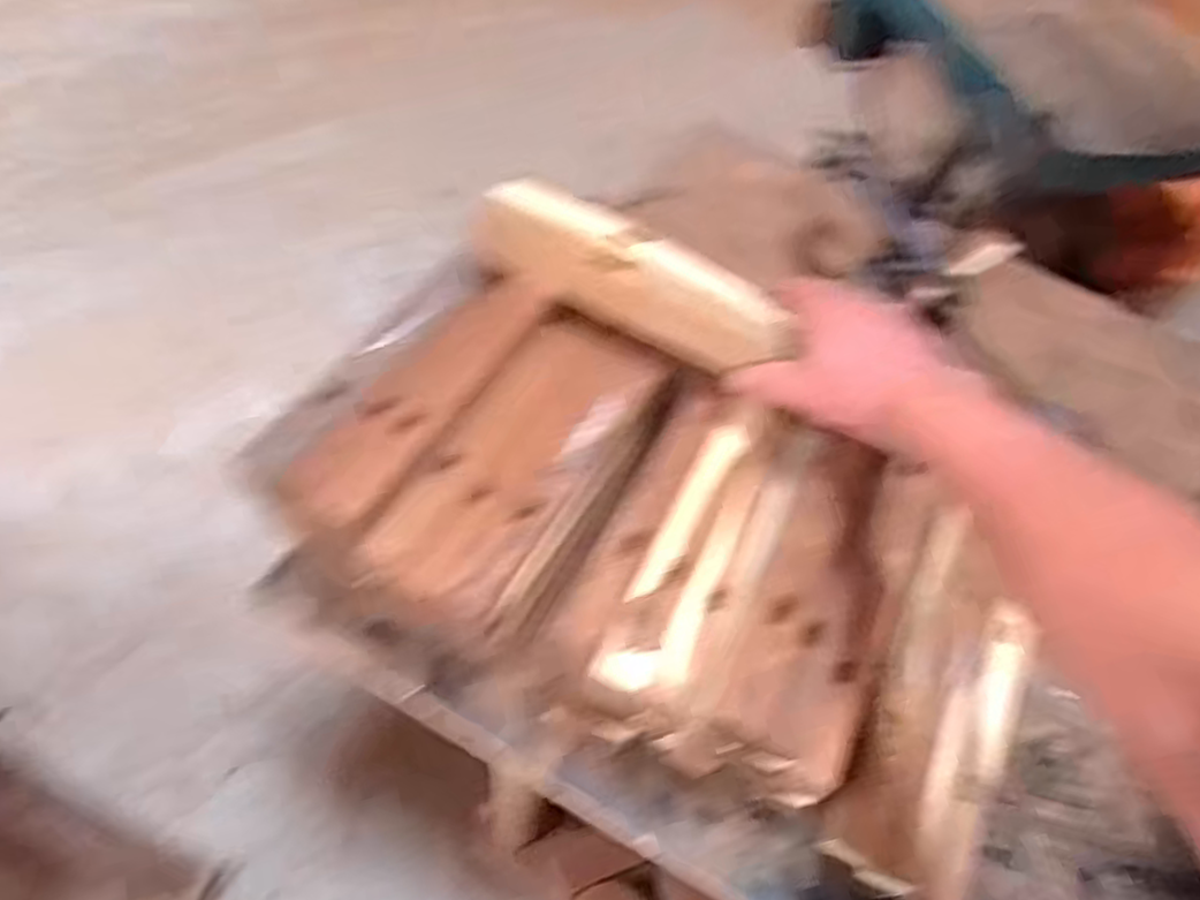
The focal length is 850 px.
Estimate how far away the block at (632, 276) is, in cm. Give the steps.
Edge pixels: (479, 201), (790, 356)
Actual size ≈ 23.0 cm
Size in pixels = √((790 − 479)² + (356 − 201)²) = 347 px
Distance from the camera = focal length × actual size ÷ size in pixels = 850 × 23.0 ÷ 347 = 56.3 cm
